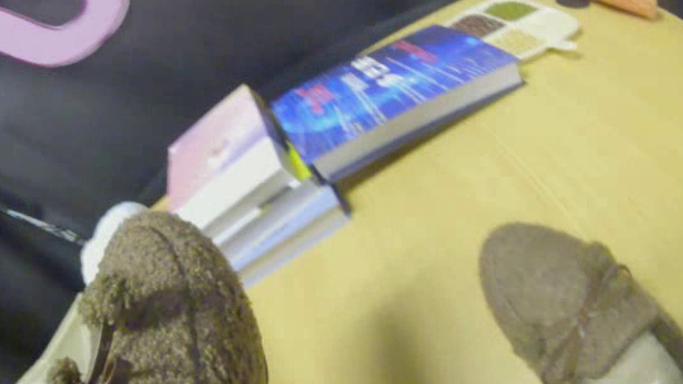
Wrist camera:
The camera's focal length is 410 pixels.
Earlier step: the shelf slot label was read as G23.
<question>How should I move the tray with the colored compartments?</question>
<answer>Keep it level and lift it slowly so that anything loose in its compartments doesn't spill.</answer>
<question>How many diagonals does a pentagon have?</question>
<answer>A pentagon has five diagonals.</answer>
<question>Which is closer: pixel (197, 134), the pale wooden tabletop seen at (562, 212)?</question>
<answer>pale wooden tabletop seen at (562, 212)</answer>
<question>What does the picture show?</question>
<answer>A blurry view of thick books on a pale yellow tabletop, with a compartment tray behind them, a pink curved object against a dark background, and two fuzzy brown shapes in the foreground.</answer>
<question>Camera distance of pixel (556, 349)? (in m) Number only.</question>
<answer>0.190</answer>
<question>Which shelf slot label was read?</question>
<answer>Slot G23.</answer>
<question>Guess how far pixel (289, 361) is from the lens. (in m) Number only.</question>
<answer>0.340</answer>
<question>At what distance from the camera does pixel (362, 308) appear? (in m) Number only.</question>
<answer>0.344</answer>
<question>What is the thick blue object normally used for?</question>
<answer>It looks like a book, which is normally used for reading.</answer>
